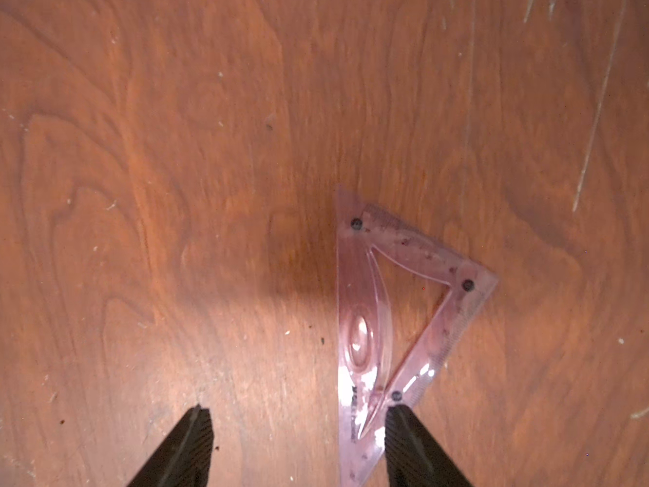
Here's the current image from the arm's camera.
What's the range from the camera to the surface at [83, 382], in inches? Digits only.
5.5
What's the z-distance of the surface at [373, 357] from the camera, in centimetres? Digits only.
13.3
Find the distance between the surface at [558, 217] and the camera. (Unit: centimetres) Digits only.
12.4
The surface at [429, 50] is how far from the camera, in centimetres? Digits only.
11.5
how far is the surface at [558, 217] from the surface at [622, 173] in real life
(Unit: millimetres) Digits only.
24
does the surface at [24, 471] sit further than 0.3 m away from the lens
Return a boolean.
false
